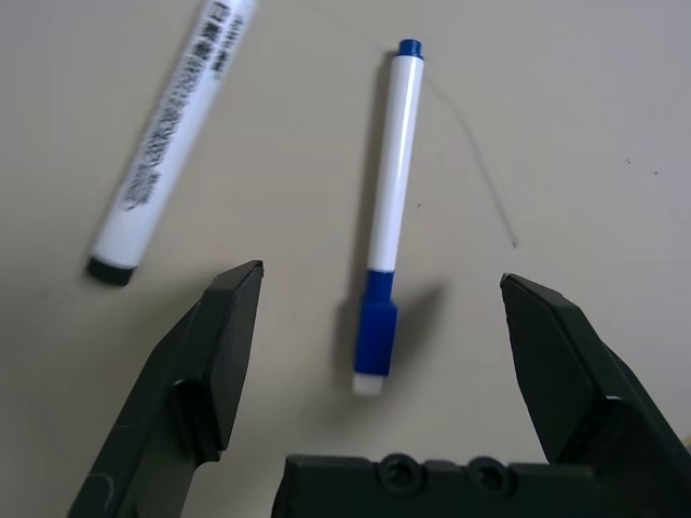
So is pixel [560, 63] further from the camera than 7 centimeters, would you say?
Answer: yep
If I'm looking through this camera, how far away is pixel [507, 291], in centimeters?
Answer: 12.2 centimeters
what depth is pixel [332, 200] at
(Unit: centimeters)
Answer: 14.3 centimeters
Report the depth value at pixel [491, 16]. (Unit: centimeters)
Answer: 13.6 centimeters
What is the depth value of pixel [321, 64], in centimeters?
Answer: 13.6 centimeters
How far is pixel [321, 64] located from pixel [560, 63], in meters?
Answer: 0.078 meters
